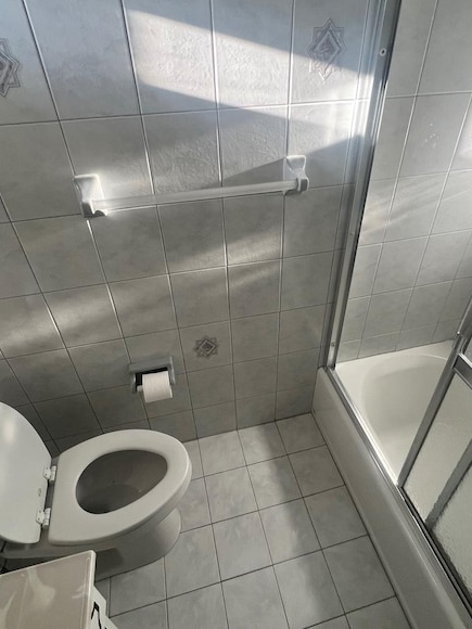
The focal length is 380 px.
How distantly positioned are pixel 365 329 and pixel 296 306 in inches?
17.2

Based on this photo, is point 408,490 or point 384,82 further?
point 408,490

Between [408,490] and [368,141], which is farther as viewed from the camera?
[408,490]

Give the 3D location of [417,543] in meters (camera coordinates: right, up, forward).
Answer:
(0.56, -0.71, 1.23)

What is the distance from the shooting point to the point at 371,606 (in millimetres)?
1351

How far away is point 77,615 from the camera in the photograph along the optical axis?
74 centimetres

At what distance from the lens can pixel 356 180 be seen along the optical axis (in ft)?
3.77

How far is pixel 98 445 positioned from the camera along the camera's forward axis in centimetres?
138

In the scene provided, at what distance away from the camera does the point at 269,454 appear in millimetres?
1780

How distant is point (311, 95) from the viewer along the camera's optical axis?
97 centimetres

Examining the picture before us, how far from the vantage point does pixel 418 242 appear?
1.48 meters

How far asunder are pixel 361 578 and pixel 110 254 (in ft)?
4.62

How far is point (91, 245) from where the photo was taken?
1.11 metres

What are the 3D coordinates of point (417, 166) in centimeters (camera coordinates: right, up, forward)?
(62, 51, 125)

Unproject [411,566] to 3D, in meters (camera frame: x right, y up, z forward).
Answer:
(0.55, -0.78, 1.24)

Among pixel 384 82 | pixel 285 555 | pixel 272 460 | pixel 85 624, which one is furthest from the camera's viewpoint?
pixel 272 460

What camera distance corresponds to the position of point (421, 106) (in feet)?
3.61

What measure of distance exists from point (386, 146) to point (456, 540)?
1178 mm

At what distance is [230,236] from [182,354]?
51cm

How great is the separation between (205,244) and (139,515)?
2.79 feet

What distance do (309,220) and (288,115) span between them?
1.11 feet

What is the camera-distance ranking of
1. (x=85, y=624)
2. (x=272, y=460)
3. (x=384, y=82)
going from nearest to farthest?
1. (x=85, y=624)
2. (x=384, y=82)
3. (x=272, y=460)

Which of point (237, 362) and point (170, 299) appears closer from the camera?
point (170, 299)
